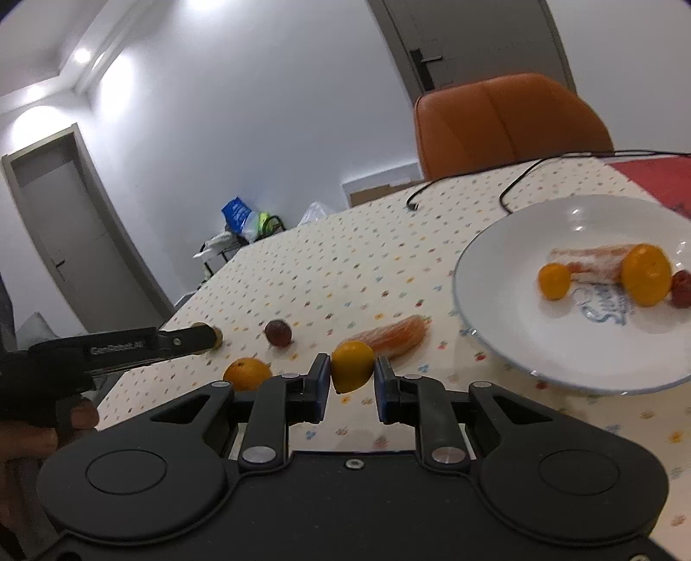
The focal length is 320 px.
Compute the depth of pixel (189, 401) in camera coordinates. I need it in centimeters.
It's roughly 7.7 centimeters from the lens.
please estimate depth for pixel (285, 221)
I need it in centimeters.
Looks like 201.4 centimeters.
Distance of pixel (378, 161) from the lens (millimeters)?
Around 1672 millimeters.
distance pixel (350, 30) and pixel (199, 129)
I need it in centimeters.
It's about 114.4 centimeters.
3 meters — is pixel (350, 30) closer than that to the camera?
Yes
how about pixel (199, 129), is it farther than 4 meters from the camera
No
